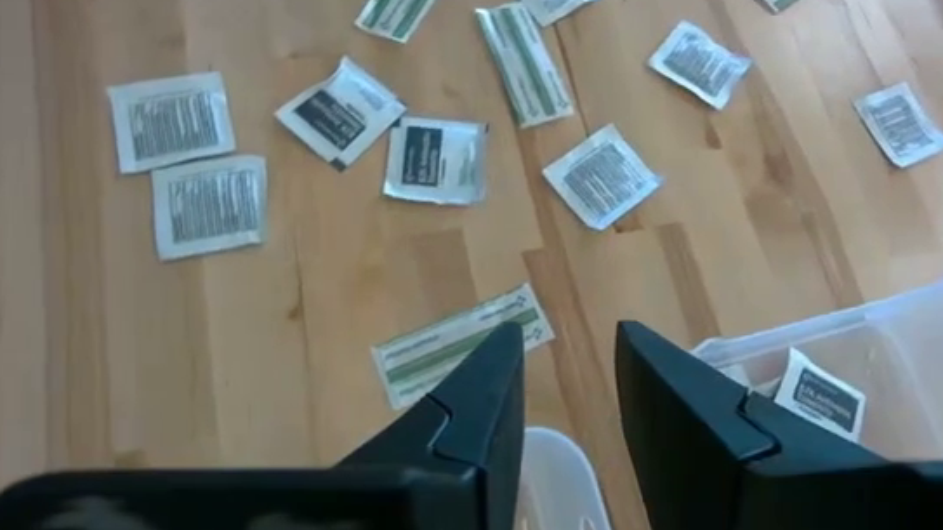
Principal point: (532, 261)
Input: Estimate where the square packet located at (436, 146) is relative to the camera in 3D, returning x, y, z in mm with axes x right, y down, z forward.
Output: (-53, -62, 326)
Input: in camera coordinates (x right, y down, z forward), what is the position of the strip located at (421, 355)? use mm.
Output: (-55, 52, 288)
